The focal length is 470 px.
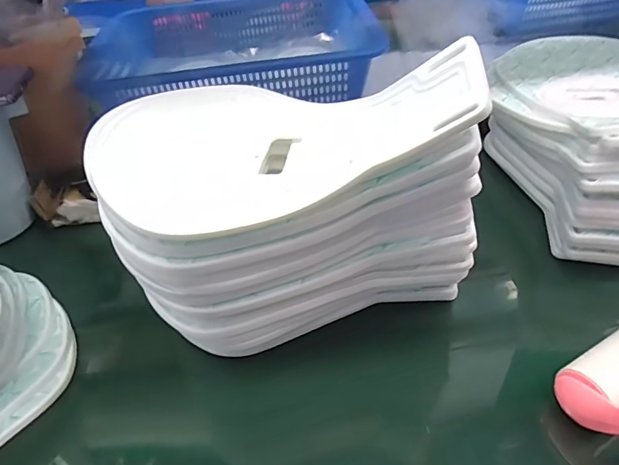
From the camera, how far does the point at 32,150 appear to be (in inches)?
21.27

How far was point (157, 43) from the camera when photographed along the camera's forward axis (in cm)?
76.8

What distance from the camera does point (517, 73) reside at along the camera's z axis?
19.93 inches

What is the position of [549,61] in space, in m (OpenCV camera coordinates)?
(0.266, -0.189, 0.517)

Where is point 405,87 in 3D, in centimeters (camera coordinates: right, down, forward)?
(6.2, -9.3, 30.0)

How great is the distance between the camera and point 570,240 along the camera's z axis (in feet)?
1.35

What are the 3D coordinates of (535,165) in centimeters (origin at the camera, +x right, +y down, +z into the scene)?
(23.3, -6.9, 48.0)

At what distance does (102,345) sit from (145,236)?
0.51m

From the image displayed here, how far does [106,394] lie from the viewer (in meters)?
0.70

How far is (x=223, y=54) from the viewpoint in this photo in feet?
2.56

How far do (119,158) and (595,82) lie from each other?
469mm

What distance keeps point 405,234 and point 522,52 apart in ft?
1.12

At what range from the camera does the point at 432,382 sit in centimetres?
45.1

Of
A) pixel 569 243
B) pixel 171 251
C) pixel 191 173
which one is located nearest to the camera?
pixel 171 251

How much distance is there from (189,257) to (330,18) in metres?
0.62

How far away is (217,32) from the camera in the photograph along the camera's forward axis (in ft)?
2.62

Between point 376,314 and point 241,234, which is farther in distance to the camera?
point 376,314

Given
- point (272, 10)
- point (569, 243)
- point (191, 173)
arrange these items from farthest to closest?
point (272, 10), point (569, 243), point (191, 173)

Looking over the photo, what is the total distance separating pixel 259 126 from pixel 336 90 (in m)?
0.28

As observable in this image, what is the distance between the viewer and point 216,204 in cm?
29.5

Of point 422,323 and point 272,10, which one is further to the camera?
point 272,10

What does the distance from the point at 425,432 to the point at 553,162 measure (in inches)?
11.65

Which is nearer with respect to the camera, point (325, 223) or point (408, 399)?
point (325, 223)
